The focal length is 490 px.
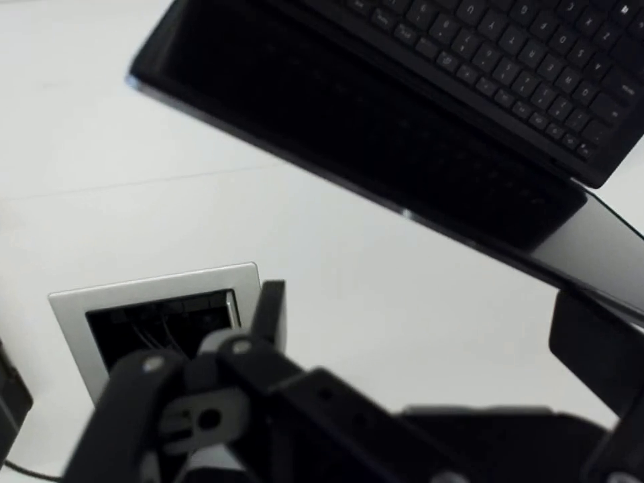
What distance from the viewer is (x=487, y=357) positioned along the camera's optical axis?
19.39 inches

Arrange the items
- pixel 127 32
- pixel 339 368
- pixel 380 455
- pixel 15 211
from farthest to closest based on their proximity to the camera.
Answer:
pixel 339 368
pixel 15 211
pixel 127 32
pixel 380 455

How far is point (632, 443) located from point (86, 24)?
13.32 inches

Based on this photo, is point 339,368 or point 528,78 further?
point 339,368

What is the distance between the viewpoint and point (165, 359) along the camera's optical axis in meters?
0.108

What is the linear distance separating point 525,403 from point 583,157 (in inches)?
11.26

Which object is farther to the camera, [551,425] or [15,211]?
[15,211]

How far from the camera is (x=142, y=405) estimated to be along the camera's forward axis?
0.094 meters

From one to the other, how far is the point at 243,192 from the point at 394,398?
0.271 metres

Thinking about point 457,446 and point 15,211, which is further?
point 15,211

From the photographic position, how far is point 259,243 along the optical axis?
39.5 cm

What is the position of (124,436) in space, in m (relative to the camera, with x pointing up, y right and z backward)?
(-0.034, -0.035, -0.086)

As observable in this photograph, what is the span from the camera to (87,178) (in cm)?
34.9

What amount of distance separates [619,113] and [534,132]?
6.7cm

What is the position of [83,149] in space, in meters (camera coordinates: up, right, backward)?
(0.063, -0.164, -0.340)

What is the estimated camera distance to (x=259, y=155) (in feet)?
1.187

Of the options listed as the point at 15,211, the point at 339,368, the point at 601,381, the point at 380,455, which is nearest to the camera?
the point at 380,455

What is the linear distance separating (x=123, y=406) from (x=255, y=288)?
1.049ft

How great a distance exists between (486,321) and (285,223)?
22.1 cm

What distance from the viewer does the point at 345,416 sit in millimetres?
86

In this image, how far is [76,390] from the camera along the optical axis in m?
0.440

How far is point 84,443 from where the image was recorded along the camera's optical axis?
85 mm

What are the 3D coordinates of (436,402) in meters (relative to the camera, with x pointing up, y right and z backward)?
(-0.169, 0.119, -0.513)
